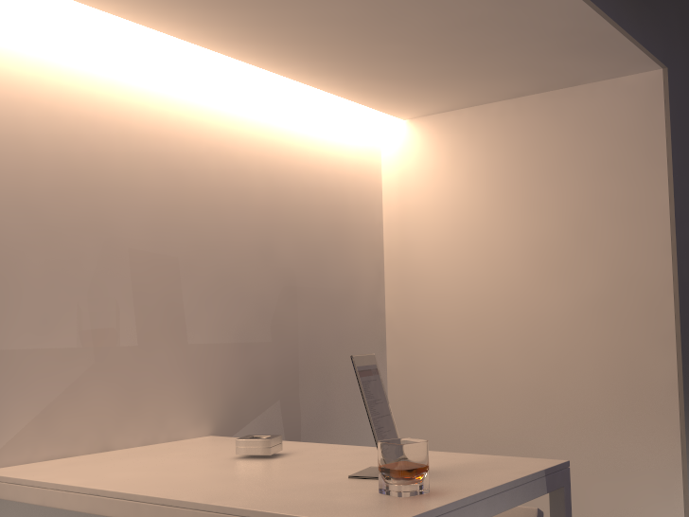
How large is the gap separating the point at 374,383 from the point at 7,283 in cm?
124

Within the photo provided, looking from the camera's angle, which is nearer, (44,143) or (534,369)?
(44,143)

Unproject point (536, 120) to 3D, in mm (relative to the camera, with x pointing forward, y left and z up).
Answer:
(3994, -910, 653)

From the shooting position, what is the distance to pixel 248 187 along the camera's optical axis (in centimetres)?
365

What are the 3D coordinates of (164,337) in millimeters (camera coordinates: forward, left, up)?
(3200, 687, -302)

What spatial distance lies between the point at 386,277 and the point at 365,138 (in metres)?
0.74

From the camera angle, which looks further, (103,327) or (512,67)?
(512,67)

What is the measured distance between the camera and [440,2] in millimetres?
2881

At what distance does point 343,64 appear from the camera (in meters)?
3.52

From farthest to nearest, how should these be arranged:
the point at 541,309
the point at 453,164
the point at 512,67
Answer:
the point at 453,164 → the point at 541,309 → the point at 512,67

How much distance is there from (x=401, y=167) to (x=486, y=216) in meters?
0.58

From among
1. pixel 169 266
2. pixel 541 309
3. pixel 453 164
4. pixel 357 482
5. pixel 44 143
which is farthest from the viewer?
pixel 453 164

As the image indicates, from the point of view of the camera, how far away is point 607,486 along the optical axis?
3682 mm

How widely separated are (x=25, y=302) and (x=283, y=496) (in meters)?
1.22

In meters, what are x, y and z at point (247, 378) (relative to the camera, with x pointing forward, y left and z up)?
(3.55, 0.41, -0.51)

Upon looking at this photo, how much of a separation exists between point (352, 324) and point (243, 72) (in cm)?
133

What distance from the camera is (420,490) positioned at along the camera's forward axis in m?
2.00

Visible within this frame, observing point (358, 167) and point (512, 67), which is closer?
point (512, 67)

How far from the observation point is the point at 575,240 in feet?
12.6

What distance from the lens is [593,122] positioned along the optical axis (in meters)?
3.83

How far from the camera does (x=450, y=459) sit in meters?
2.55

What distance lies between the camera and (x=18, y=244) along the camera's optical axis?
8.98ft

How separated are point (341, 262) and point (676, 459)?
177 cm
